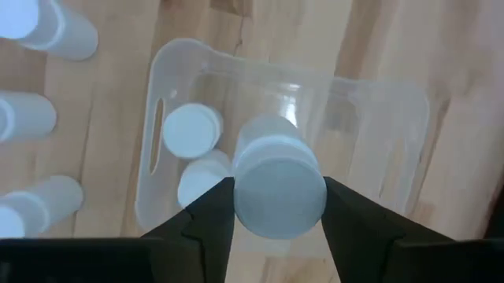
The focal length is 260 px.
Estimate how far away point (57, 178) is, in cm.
23.6
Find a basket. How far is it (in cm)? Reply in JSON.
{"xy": [409, 149], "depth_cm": 27.3}
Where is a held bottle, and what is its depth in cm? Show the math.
Position in the image: (277, 189)
Edges: (234, 180), (321, 173)
Apparent size = √((321 - 234)² + (180 - 173)²) = 87 px
Physical size ≈ 3.1 cm
Distance from the camera = focal length · physical size / apparent size = 260 · 3.1 / 87 = 9.3 cm
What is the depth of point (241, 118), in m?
0.252
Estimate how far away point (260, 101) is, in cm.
25.1
